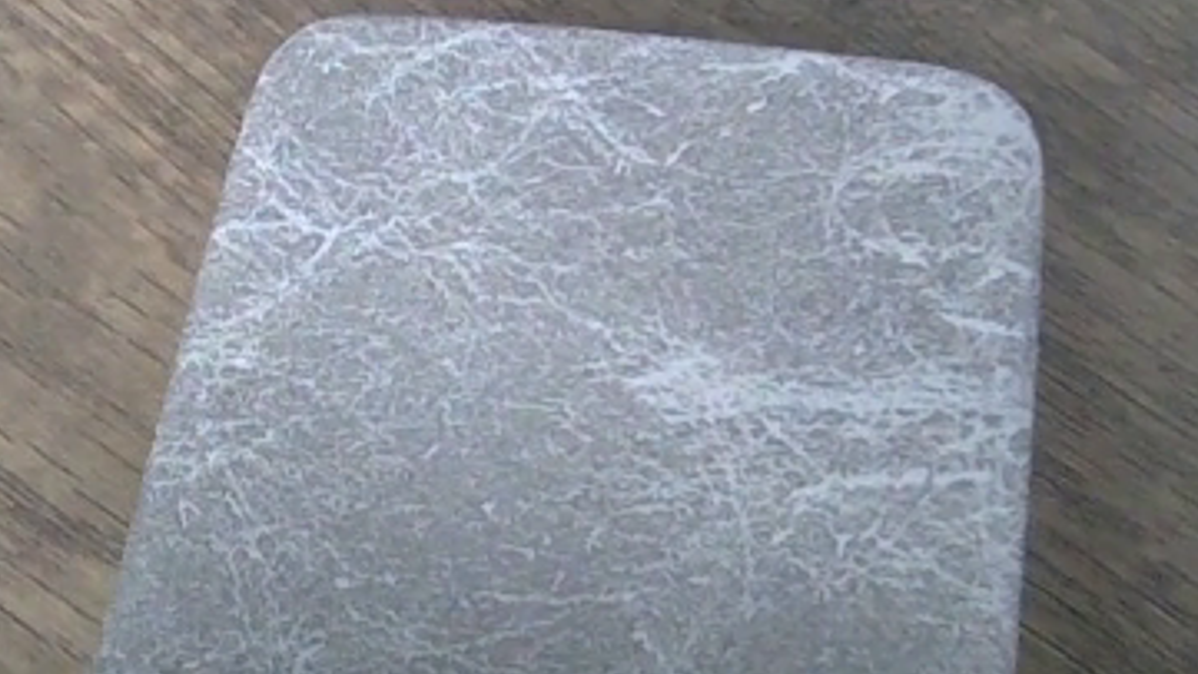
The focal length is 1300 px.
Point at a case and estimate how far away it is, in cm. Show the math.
Pixel: (589, 526)
Opposite edges: (123, 560), (1016, 630)
Size in pixels = sqrt((1016 - 123)^2 + (630 - 560)^2) = 896 px
True size: about 6.4 cm
Depth = focal length * true size / size in pixels = 1300 * 6.4 / 896 = 9.3 cm
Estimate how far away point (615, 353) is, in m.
0.097
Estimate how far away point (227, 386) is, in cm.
10.0
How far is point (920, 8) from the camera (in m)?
0.146
